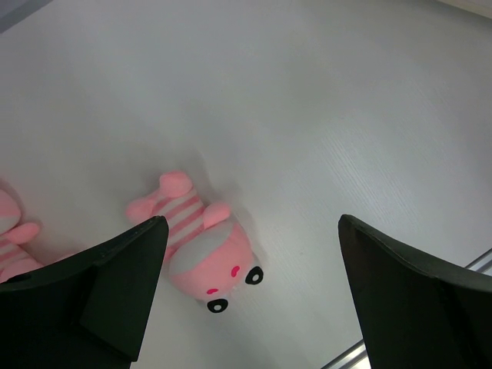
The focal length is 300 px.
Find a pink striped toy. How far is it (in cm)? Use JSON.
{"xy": [211, 257], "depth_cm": 37.8}
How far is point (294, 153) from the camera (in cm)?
46.2
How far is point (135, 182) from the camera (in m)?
0.46
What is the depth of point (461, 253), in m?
0.47
